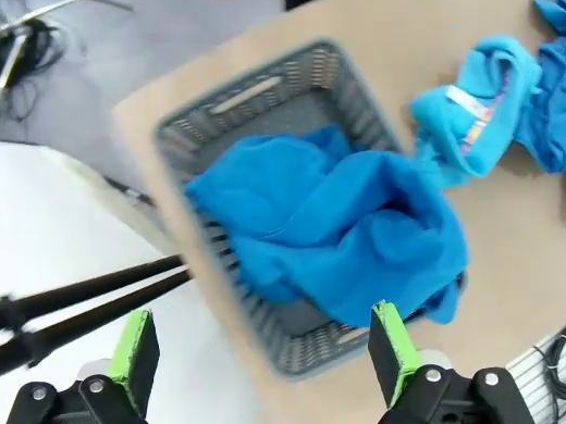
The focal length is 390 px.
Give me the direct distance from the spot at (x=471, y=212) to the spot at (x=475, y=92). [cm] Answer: 16.3
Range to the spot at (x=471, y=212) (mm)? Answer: 496
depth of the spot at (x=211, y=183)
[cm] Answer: 40.9
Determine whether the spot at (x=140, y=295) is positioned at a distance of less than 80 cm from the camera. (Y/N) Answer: Y
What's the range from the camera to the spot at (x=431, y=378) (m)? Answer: 0.100
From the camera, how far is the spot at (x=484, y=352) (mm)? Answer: 490
